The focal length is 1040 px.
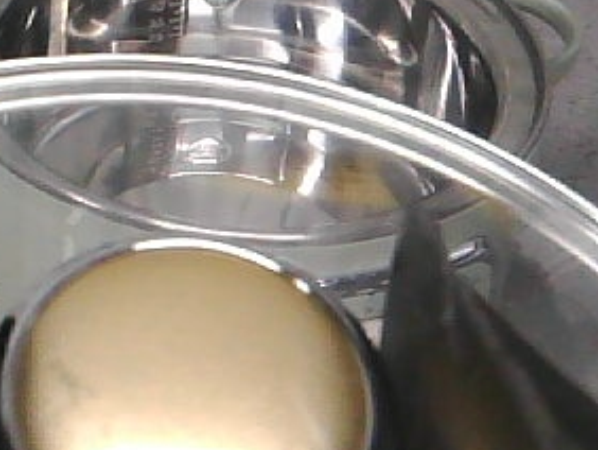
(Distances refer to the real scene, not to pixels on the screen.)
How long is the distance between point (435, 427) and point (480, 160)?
0.11 meters

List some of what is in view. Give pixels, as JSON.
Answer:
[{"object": "pot", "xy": [249, 58]}, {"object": "glass lid", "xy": [588, 228]}]

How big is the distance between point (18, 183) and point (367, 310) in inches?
4.40

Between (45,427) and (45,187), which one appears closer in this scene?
(45,427)

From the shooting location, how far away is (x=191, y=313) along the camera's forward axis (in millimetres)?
115

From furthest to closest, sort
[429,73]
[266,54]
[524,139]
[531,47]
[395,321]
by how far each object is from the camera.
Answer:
[266,54], [429,73], [531,47], [524,139], [395,321]

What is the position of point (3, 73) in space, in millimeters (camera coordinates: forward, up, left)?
(208, 31, 61)

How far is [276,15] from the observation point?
49.4 centimetres

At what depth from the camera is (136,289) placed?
0.12m

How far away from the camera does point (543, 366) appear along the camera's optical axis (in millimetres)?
99

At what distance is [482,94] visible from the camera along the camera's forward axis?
0.41 meters

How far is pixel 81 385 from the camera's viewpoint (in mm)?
106

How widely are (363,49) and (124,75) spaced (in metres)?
0.28

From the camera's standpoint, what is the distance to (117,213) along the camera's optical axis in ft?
1.01

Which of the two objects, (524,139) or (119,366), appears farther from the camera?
(524,139)

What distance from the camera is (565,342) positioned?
0.641 feet

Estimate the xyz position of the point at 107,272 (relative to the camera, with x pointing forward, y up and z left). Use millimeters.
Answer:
(118, -5, 22)
